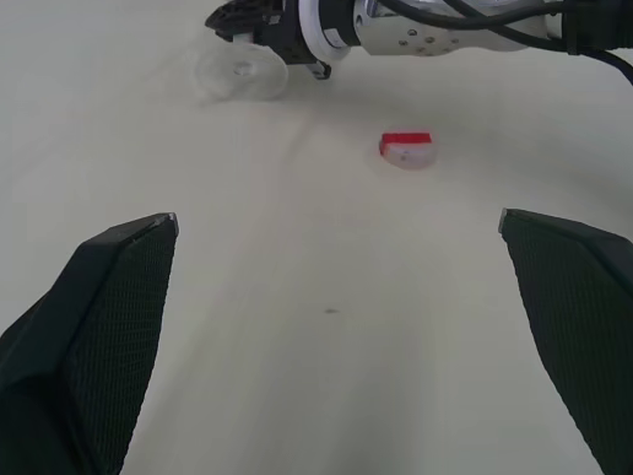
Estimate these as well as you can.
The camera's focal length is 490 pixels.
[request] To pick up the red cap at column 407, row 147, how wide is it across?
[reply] 4.0 cm, roughly.
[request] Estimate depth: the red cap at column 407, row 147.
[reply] Its depth is about 33.9 cm.
